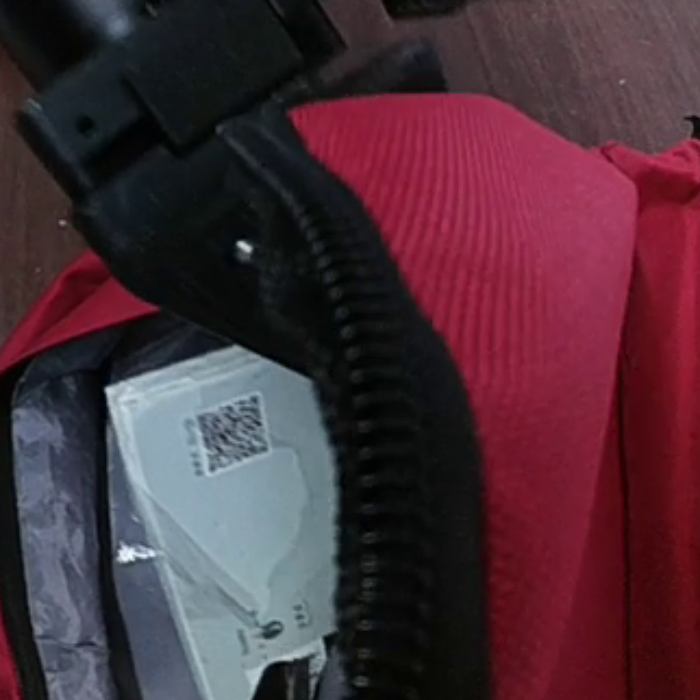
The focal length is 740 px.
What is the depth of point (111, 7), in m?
0.13
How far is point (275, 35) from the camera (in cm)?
11.8
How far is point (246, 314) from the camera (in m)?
0.13
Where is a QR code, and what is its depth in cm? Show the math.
Pixel: (233, 431)
Opposite edges: (200, 443), (266, 424)
Apparent size = sqrt((266 - 200)^2 + (443 - 424)^2) = 69 px
True size ≈ 1.8 cm
Distance from the camera = focal length * true size / apparent size = 740 * 1.8 / 69 = 19.3 cm
